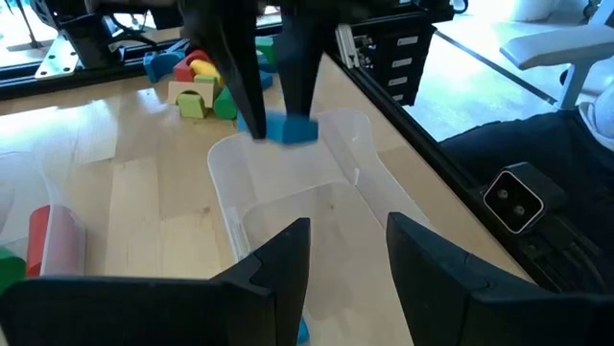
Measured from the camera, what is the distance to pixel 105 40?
1.499ft

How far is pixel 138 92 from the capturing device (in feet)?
1.49

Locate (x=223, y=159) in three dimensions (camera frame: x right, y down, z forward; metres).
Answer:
(-0.071, -0.014, 0.255)

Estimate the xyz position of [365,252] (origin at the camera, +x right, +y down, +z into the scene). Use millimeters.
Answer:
(48, 66, 270)

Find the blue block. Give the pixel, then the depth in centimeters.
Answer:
(289, 130), 18.0 centimeters

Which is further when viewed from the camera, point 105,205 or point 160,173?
point 160,173

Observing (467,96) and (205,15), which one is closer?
(205,15)

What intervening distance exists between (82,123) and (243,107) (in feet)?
1.12

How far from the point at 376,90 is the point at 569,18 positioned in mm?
2887

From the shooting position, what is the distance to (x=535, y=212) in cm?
24.0

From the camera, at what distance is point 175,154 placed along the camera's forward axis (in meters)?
0.36

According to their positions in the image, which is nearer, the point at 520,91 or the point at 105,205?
the point at 105,205

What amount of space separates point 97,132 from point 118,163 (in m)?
0.08

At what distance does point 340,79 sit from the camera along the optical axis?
0.47m

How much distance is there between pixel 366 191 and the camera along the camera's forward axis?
316 mm

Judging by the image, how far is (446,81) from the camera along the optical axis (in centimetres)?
185.8

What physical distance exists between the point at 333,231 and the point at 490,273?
0.737ft

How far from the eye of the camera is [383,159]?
0.35 metres
